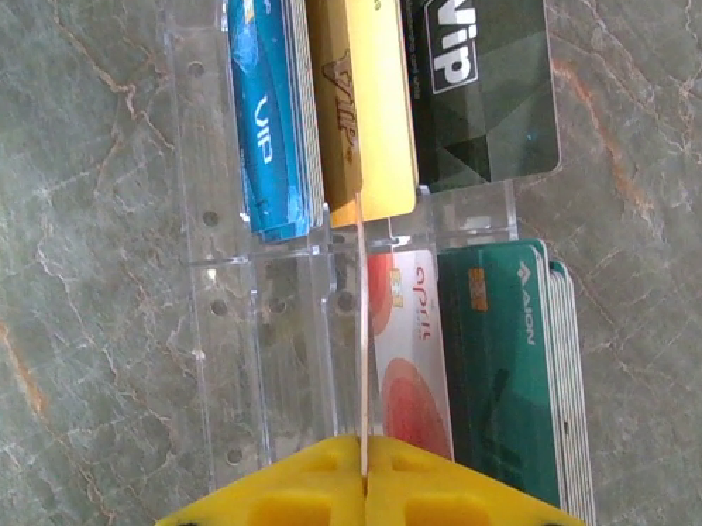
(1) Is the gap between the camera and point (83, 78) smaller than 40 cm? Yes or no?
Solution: Yes.
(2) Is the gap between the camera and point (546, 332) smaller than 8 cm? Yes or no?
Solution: No.
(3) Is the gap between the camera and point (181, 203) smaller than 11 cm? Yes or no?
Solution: No.
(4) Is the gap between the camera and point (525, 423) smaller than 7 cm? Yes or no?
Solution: No.
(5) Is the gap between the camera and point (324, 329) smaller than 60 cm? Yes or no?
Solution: Yes.
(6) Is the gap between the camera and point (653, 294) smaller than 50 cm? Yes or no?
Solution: Yes.
